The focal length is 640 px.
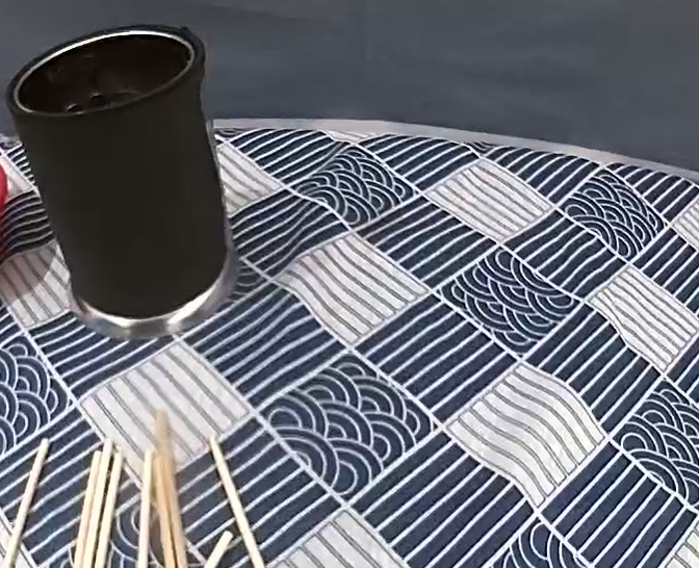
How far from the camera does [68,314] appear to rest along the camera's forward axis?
40.3cm

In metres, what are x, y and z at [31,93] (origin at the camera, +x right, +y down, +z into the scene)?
(-0.171, -0.117, 0.318)

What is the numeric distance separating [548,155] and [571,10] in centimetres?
13.3

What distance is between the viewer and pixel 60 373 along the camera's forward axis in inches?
14.34

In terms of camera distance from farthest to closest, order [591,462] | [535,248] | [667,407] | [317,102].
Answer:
1. [317,102]
2. [535,248]
3. [667,407]
4. [591,462]

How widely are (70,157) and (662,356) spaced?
38.3cm

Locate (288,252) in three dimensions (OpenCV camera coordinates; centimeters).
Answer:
(-4.1, -2.2, 44.3)

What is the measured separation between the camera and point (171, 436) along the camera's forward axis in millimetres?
342

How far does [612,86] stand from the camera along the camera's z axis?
19.67 inches

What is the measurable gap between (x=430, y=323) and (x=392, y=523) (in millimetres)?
139

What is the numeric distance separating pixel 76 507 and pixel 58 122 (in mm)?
204

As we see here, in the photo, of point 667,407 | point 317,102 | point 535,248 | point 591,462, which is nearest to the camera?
point 591,462

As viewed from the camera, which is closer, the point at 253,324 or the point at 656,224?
the point at 253,324

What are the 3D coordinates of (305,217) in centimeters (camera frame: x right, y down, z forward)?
(-3.1, -4.9, 46.6)

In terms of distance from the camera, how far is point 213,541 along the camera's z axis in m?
0.30

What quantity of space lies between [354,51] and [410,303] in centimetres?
22.2

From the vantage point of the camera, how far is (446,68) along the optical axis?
508 millimetres

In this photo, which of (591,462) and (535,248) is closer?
(591,462)

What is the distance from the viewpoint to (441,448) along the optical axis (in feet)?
1.14

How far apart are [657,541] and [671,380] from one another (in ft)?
0.39

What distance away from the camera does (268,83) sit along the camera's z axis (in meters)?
0.53

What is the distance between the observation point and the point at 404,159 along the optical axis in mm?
522

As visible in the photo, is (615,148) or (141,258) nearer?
(141,258)
